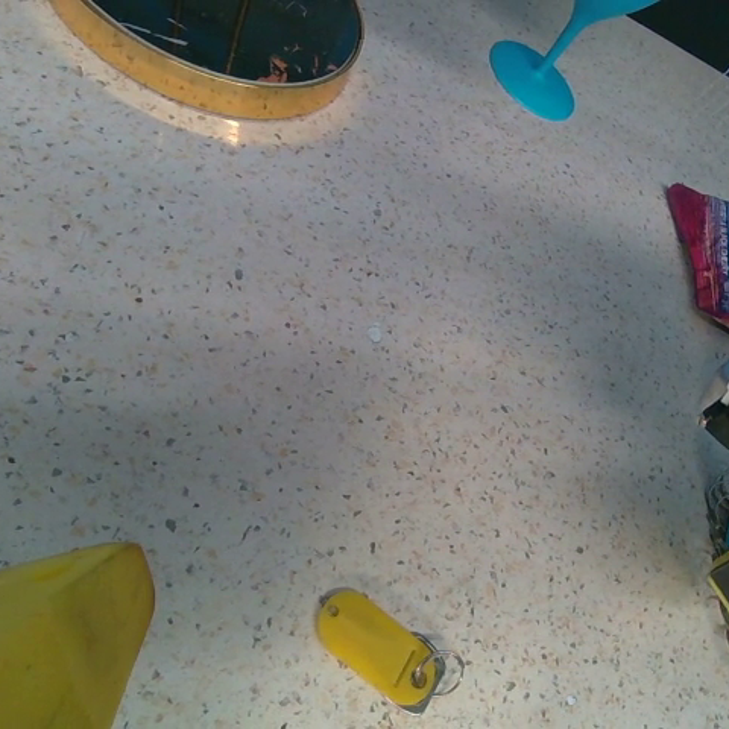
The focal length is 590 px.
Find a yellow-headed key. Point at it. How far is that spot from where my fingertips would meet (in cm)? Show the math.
Where the fingertips would meet: at (443, 580), depth ≈ 9.3 cm
Yellow-headed key: at (374, 646), depth ≈ 20.7 cm
Ahead = object depth - fingertip depth = 20.7 - 9.3 = 11.4 cm
Right of the fingertips ≈ -2.3 cm
Down from the fingertips ≈ 6.5 cm
Distance = √(ahead² + right² + down²) = √(11.4² + (-2.3)² + 6.5²) = 13.3 cm
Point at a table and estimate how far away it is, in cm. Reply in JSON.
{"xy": [404, 350], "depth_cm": 27.4}
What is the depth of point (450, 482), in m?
0.256
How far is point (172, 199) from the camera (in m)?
0.248
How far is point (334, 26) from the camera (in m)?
0.316
